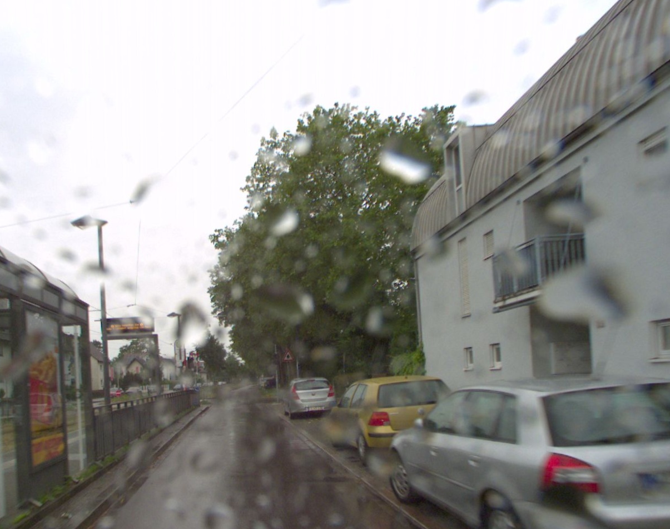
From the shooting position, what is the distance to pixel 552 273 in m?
11.8

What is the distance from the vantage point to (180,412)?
1992 centimetres

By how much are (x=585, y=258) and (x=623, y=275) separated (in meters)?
1.15

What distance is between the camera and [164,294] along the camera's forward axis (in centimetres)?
4729

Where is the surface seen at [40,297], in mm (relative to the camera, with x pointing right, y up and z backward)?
(-3447, -323, -5837)

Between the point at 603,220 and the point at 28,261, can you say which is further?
the point at 603,220

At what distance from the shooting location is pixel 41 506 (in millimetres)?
4892

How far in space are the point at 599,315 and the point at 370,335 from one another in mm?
20333

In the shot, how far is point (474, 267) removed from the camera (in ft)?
54.9

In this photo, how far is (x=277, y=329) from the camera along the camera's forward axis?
31804mm

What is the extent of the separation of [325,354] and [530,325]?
43372mm

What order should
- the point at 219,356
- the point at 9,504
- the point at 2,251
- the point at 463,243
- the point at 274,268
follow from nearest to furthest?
the point at 9,504, the point at 2,251, the point at 463,243, the point at 274,268, the point at 219,356

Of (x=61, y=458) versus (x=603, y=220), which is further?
(x=603, y=220)

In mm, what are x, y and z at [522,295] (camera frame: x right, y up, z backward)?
(3707, -737, -12313)

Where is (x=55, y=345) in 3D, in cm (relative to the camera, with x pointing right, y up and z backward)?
(-355, -96, -627)

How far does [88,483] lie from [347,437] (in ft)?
16.4

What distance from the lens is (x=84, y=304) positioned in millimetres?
7725

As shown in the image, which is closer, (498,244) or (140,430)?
(140,430)

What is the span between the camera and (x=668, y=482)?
139 inches

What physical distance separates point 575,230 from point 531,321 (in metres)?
2.30

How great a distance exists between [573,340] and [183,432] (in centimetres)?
1043

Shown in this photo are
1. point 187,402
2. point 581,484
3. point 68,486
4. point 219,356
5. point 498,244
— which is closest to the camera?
point 581,484

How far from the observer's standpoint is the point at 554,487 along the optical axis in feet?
11.4
